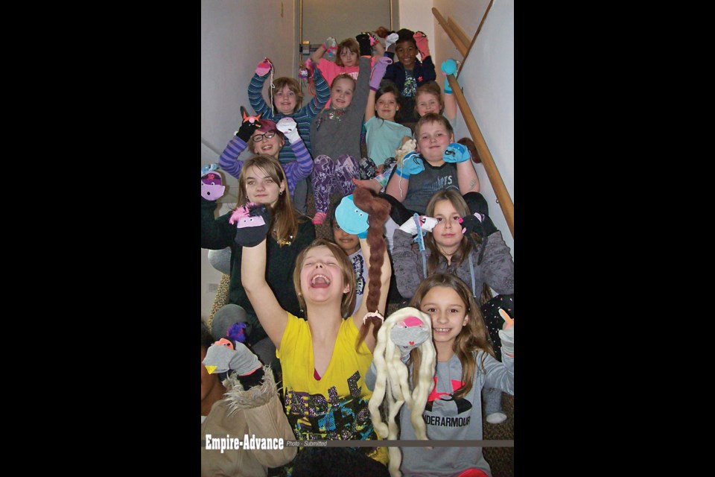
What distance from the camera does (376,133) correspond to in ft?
6.20

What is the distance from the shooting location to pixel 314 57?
82.1 inches

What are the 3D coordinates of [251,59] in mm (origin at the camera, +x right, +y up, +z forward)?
(-414, 699, 1944)

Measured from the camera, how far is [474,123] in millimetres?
1771

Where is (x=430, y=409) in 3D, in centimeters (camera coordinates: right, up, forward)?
(23, -55, 159)

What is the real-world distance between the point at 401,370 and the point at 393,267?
13.1 inches

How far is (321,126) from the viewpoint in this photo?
1.88m

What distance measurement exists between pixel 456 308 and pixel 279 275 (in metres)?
0.60

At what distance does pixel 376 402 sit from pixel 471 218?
2.23 ft

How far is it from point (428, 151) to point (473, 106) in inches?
9.9

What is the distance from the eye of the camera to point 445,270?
64.9 inches

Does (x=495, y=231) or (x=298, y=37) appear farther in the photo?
(x=298, y=37)

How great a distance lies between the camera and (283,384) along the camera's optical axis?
5.40 ft

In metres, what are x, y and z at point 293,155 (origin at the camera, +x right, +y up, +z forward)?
(-0.23, 0.30, 1.80)

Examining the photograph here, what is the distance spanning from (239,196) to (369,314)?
598 millimetres

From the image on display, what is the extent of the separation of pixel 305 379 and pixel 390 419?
302 millimetres

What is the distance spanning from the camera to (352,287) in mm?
1646

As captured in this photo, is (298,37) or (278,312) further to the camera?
(298,37)

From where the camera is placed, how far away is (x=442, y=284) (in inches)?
64.0

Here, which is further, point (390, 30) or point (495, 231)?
point (390, 30)

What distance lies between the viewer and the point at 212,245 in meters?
1.66
